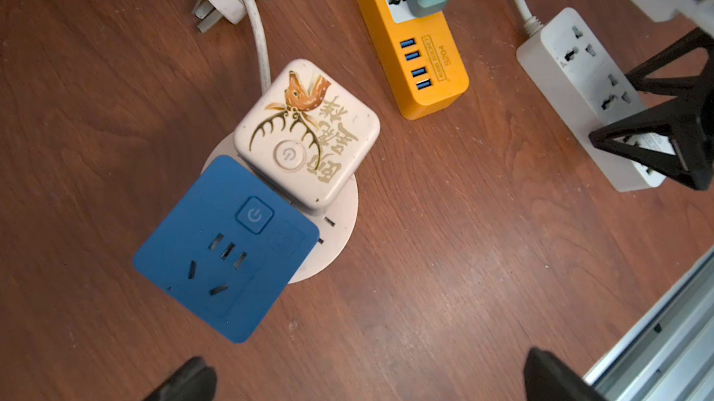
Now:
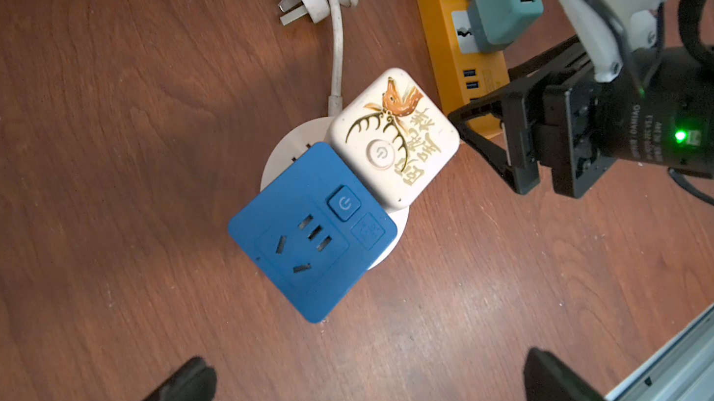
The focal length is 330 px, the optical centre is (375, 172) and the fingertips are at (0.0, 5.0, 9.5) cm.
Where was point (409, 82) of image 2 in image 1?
[313, 72]
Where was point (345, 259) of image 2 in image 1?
[263, 272]
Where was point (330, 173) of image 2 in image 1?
[236, 186]
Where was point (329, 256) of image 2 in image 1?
[246, 272]
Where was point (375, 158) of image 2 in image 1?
[282, 161]
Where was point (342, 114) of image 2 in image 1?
[243, 121]
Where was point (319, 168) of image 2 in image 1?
[223, 183]
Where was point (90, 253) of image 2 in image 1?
[46, 299]
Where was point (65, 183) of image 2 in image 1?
[9, 236]
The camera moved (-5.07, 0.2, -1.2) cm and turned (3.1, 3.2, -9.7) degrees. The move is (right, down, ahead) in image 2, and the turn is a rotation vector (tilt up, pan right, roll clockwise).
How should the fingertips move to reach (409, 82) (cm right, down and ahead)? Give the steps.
Same point in image 1: (313, 72)
Lens distortion: small
Corrected for the turn = (313, 72) rotated by (-3.1, -3.2, 9.7) degrees = (311, 80)
Shift in x = 311 − 409 = -98 px
Pixels from centre = 311 − 375 = -64 px
Depth = (focal length × move right − pixels from centre × move ahead) / shift = (330 × (-5.07) − (-64) × (-1.2)) / (-98) = (-1673.1 − 76.8) / (-98) = -1749.9 / (-98) = 17.9 cm
Right of the camera ≈ 1.9 cm
Down from the camera ≈ -4.6 cm
From the fingertips = (right, down, depth) − fingertips = (1.9, -4.6, 17.9) − (0.0, 5.0, 9.5) = (1.9, -9.6, 8.4) cm
Between the fingers? no
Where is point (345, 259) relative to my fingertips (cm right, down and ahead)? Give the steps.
Same point in image 1: (263, 272)
Lens distortion: small
Corrected for the turn = (263, 272) rotated by (-3.1, -3.2, 9.7) degrees = (222, 271)
Shift in x = 222 − 345 = -123 px
Pixels from centre = 222 − 375 = -153 px
Depth = (focal length × move right − pixels from centre × move ahead) / shift = (330 × (-5.07) − (-153) × (-1.2)) / (-123) = (-1673.1 − 183.6) / (-123) = -1856.7 / (-123) = 15.1 cm
Right of the camera ≈ -1.4 cm
Down from the camera ≈ 3.7 cm
From the fingertips = (right, down, depth) − fingertips = (-1.4, 3.7, 15.1) − (0.0, 5.0, 9.5) = (-1.4, -1.3, 5.6) cm
Between the fingers? no
